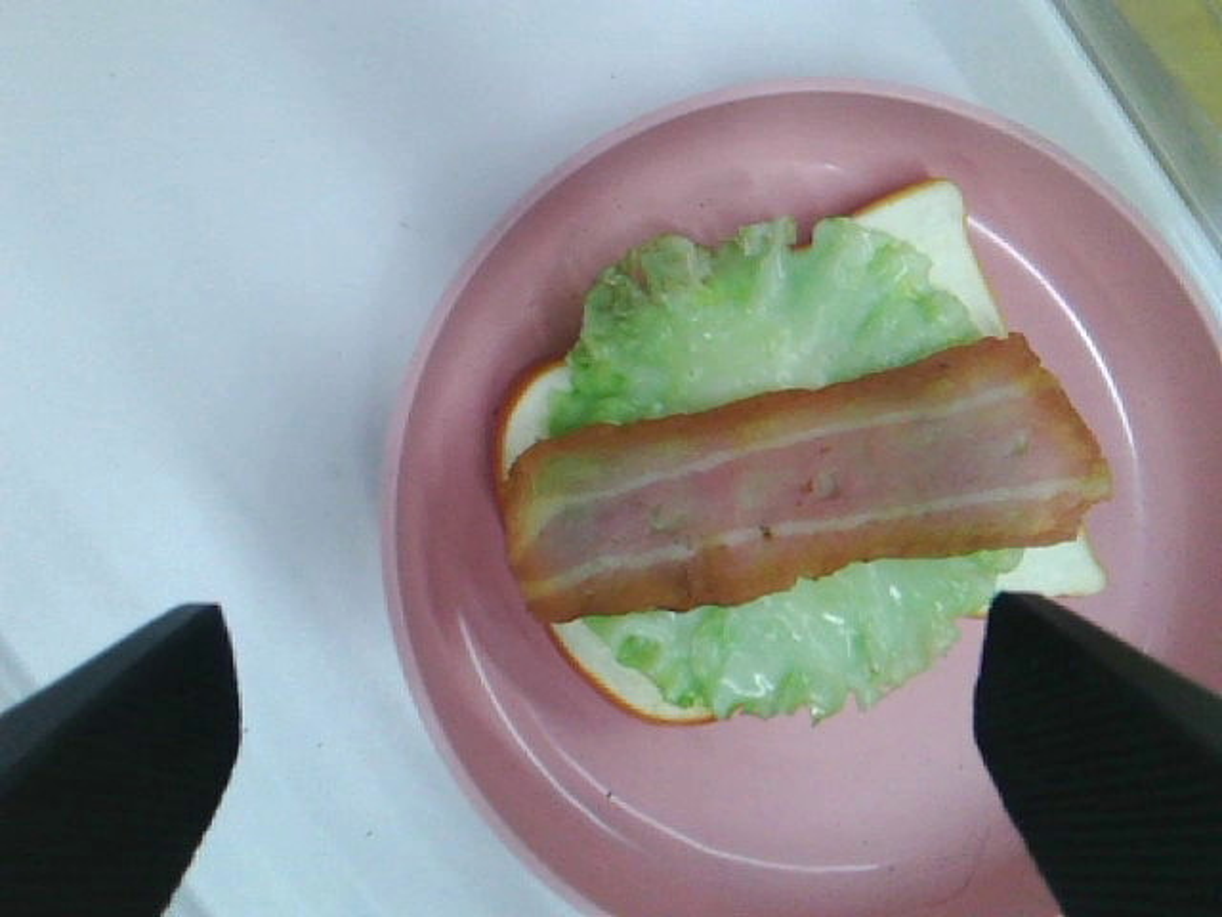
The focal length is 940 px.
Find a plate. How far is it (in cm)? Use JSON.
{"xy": [860, 812], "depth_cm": 24.2}
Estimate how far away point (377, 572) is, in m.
0.240
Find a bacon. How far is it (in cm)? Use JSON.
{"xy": [951, 453], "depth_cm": 22.0}
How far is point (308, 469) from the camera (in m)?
0.239
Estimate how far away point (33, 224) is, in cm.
23.5
